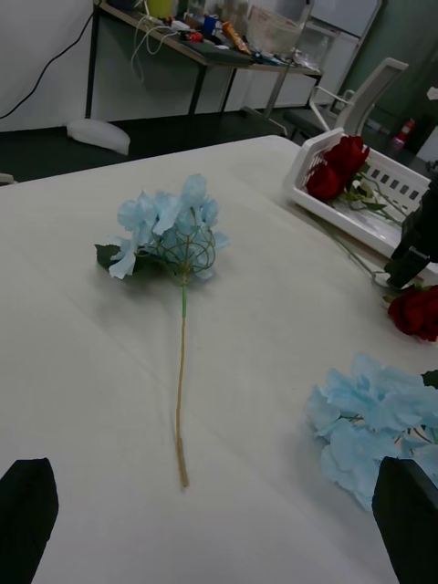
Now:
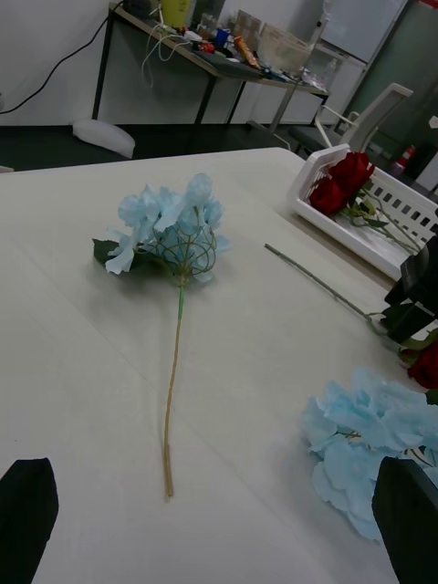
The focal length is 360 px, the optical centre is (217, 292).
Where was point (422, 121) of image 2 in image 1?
[420, 93]
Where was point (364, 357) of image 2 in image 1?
[367, 341]
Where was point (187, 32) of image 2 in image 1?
[174, 22]
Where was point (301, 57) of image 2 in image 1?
[292, 37]
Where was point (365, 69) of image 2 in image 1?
[358, 44]
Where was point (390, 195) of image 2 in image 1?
[387, 176]
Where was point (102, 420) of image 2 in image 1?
[117, 419]
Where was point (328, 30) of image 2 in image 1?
[318, 6]
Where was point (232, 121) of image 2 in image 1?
[226, 109]
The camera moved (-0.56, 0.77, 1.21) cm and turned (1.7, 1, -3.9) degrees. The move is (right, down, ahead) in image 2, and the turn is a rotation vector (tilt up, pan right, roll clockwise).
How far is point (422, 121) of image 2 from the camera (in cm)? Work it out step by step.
In image 1: (420, 93)
Lens distortion: small
With the camera's turn undone = (420, 93) rotated by (-1.7, -1, 3.9) degrees = (421, 122)
Shift in x = 421 - 422 = -1 px, too small to triangulate
Estimated depth ≈ 471.8 cm
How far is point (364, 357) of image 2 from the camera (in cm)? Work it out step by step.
In image 1: (367, 341)
Lens distortion: small
With the camera's turn undone = (367, 341) rotated by (-1.7, -1, 3.9) degrees = (356, 361)
Shift in x = 356 - 364 = -8 px, too small to triangulate
Estimated depth ≈ 47.9 cm
